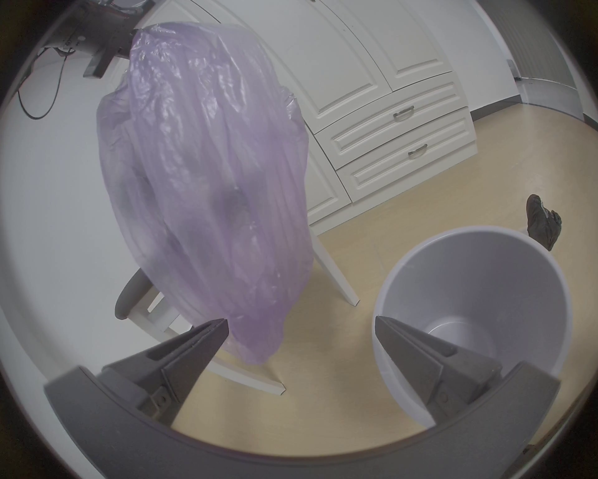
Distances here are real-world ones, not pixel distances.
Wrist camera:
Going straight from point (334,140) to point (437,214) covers 19.9 inches.
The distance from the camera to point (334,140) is 24.0 inches.
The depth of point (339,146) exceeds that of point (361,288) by 5.5 inches.
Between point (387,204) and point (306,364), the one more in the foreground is point (306,364).
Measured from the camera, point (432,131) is 20.2 inches away.
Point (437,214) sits 18.9 inches from the camera.
